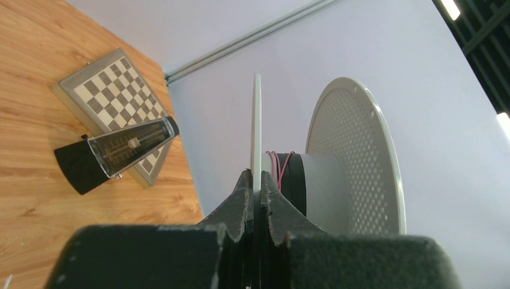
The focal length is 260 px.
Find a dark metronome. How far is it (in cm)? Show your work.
Position in the image: (92, 159)
Endpoints: (64, 174), (177, 128)
Span in pixels = √((177 − 64)² + (174 − 128)²) = 122 px
Real span ≈ 21.1 cm
Depth = focal length × real span ÷ span in pixels = 260 × 21.1 ÷ 122 = 45.0 cm
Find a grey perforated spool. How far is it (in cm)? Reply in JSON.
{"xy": [349, 132], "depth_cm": 17.0}
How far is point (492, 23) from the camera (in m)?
1.989
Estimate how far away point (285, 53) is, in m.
0.928
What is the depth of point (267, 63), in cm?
94.2
